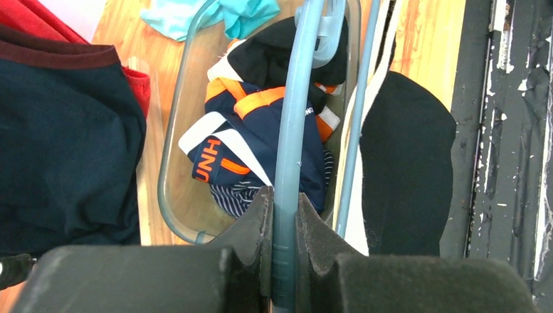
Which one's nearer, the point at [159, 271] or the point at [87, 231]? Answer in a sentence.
The point at [159, 271] is closer to the camera.
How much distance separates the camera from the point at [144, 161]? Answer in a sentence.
I'd say 46.9 cm.
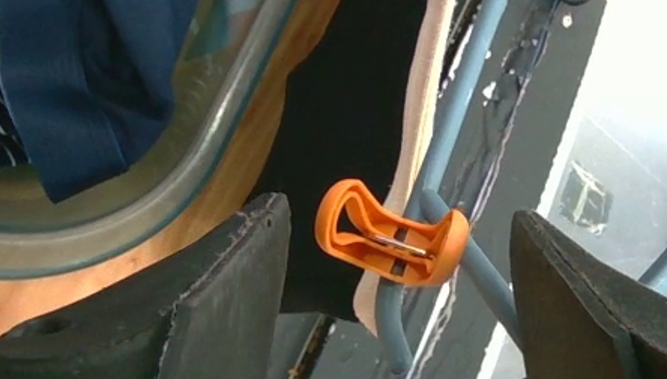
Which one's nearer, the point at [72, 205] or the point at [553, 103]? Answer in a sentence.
The point at [72, 205] is closer to the camera.
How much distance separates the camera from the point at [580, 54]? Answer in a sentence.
I'd say 50.9 cm.
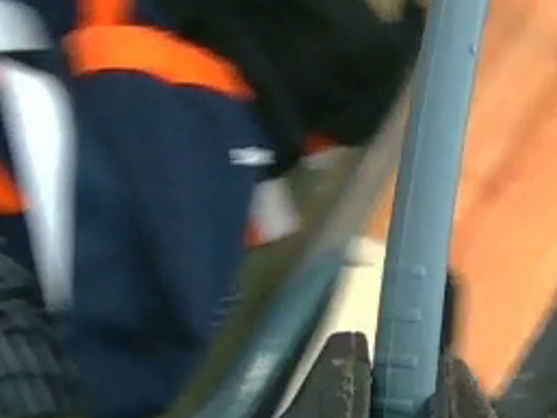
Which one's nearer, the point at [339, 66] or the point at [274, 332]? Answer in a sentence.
The point at [274, 332] is closer to the camera.
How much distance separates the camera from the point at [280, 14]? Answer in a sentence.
I'd say 44.0 cm.
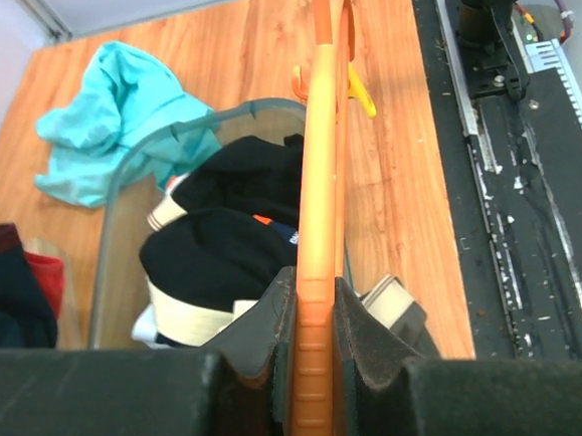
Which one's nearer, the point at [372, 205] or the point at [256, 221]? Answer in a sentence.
The point at [256, 221] is closer to the camera.
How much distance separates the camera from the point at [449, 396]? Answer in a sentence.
I'd say 3.2 cm.
